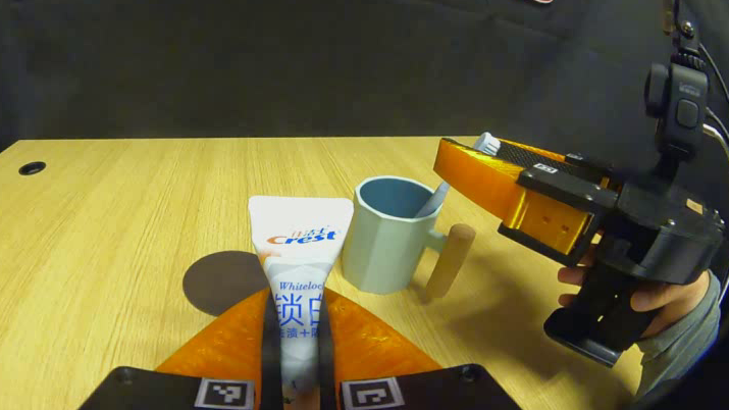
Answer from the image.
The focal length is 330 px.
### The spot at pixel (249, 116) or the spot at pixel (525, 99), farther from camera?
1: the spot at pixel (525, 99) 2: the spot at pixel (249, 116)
1: the spot at pixel (525, 99)

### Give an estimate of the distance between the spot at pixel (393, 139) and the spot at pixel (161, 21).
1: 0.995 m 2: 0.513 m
2: 0.513 m

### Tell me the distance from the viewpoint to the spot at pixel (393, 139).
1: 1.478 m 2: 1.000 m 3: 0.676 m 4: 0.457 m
3: 0.676 m

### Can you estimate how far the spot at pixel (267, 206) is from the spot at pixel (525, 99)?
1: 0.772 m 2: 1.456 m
1: 0.772 m

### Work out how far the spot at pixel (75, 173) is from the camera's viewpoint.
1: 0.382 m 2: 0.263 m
1: 0.382 m

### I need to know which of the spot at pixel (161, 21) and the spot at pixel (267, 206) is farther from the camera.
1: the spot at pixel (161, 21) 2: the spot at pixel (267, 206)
1: the spot at pixel (161, 21)

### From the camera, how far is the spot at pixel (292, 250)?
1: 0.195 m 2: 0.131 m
2: 0.131 m

